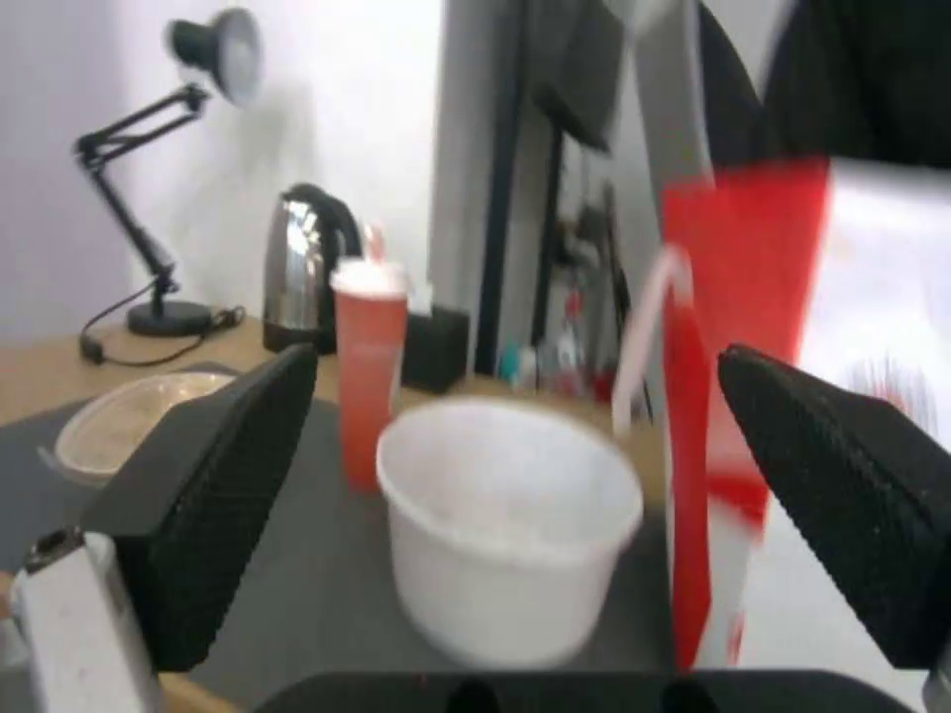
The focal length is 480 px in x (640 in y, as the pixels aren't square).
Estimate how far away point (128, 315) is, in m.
0.894
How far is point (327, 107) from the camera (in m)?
0.965
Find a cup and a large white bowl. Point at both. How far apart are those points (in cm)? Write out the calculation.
Cup: at (371, 288), depth ≈ 48.8 cm
Large white bowl: at (516, 506), depth ≈ 53.3 cm
Difference across the image ≈ 23.2 cm
Depth difference = 53.3 − 48.8 = 4.5 cm
Straight-line distance = √(difference across the image² + depth difference²) = √(23.2² + 4.5²) = 23.6 cm
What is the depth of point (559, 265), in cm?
203.7
